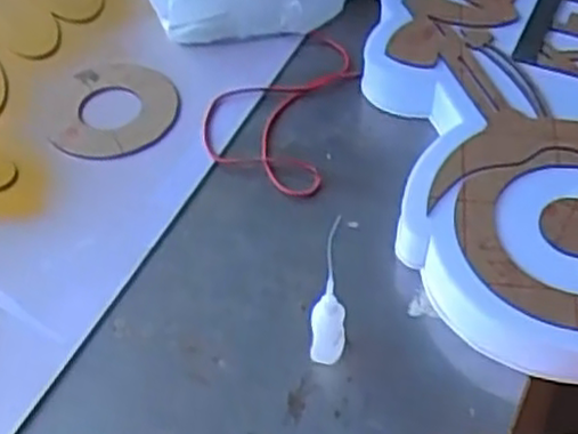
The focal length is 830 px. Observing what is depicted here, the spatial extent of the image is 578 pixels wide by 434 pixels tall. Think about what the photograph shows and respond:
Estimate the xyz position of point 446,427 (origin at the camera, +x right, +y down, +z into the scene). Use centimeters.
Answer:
(14.6, 19.5, 76.1)

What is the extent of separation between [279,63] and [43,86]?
0.966 feet

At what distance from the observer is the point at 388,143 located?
990 mm

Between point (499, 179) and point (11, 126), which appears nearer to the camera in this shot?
point (499, 179)

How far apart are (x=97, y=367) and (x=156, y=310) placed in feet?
0.27

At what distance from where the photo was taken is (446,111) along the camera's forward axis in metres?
0.94

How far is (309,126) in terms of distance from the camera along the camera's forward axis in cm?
97.6

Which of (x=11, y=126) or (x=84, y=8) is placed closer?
(x=11, y=126)

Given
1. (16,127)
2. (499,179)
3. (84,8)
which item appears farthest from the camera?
(84,8)

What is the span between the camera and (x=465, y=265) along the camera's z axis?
30.40 inches

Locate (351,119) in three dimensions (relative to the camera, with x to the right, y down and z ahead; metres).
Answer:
(0.076, -0.119, 1.004)

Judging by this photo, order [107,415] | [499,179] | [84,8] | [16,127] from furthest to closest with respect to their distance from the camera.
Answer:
[84,8]
[16,127]
[499,179]
[107,415]

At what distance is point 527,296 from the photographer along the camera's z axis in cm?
75.5

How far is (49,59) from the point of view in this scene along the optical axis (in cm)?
105.6

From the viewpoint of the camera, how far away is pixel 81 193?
36.75 inches

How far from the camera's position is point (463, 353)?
79.5 centimetres

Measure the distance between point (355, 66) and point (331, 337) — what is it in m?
0.43

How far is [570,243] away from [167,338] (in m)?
0.41

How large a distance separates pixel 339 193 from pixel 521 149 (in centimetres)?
20.3

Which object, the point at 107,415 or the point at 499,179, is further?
the point at 499,179

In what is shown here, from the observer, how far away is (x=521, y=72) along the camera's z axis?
0.96m

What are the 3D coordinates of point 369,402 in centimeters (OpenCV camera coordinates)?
(7.5, 17.1, 76.0)

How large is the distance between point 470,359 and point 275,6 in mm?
522
